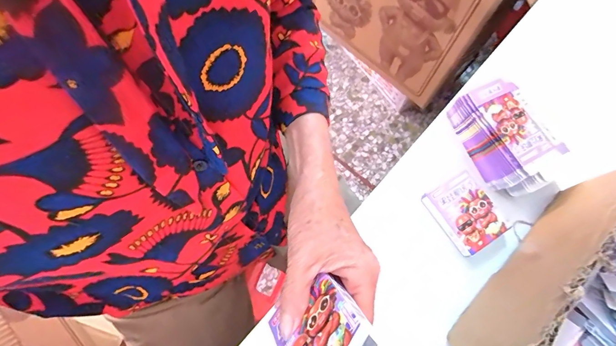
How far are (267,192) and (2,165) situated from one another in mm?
269

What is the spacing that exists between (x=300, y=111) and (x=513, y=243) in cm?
32.4

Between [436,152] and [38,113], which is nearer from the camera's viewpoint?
[38,113]

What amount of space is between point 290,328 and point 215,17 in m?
0.217

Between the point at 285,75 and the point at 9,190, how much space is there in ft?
0.720

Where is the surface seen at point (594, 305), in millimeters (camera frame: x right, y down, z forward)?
(274, 127, 322)

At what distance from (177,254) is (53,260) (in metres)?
0.099

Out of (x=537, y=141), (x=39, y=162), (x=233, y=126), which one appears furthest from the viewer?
(x=537, y=141)

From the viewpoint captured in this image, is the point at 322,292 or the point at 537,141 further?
the point at 537,141

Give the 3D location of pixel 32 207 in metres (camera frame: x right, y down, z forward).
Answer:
(-0.157, 0.020, 0.192)

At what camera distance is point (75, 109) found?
186 millimetres

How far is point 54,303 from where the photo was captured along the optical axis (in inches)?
12.74

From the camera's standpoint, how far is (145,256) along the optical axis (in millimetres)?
272

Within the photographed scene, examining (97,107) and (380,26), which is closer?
(97,107)

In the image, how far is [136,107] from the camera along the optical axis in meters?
0.206

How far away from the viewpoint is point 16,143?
6.86 inches

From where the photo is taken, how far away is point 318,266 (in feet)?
0.791

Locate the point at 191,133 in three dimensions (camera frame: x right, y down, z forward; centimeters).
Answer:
(-8.8, -3.0, 25.6)

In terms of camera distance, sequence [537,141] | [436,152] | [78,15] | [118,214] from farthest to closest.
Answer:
[436,152] > [537,141] > [118,214] > [78,15]

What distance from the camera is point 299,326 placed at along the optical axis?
237 mm

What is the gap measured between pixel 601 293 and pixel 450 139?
0.242 meters

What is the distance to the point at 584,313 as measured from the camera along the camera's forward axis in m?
0.322

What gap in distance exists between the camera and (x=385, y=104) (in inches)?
47.79
